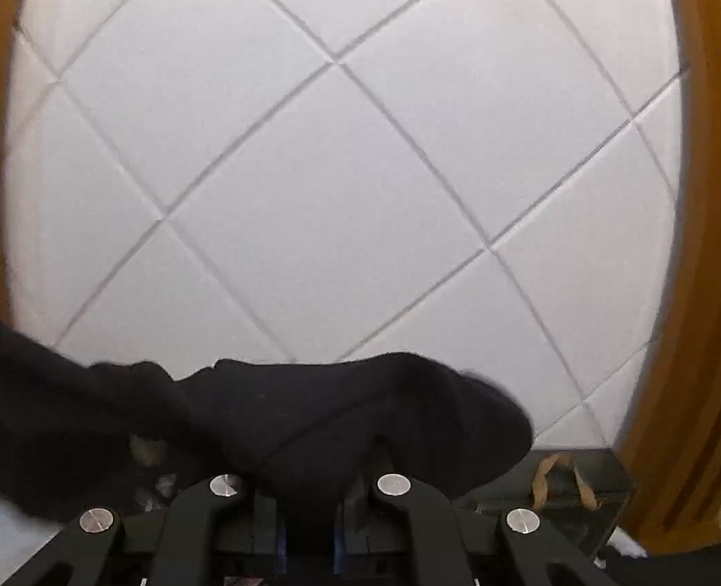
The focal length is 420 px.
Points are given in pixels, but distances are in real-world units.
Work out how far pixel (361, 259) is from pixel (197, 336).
24.9 centimeters.
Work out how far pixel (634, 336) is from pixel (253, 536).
62.8 centimeters.
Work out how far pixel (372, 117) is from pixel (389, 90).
3.7 centimeters.
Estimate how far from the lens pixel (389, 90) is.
43.7 centimeters.
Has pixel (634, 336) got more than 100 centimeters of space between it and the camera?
No.
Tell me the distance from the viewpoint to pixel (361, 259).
50.2 centimeters.
